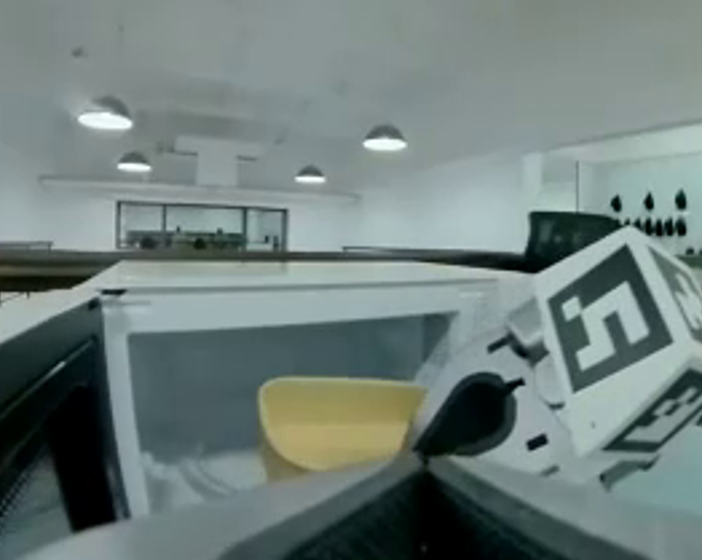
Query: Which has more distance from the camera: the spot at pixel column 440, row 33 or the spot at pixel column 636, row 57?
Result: spot at pixel column 440, row 33
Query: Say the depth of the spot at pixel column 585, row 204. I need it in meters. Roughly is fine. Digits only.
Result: 5.0
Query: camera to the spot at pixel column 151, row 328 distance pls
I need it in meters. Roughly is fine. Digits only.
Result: 0.3
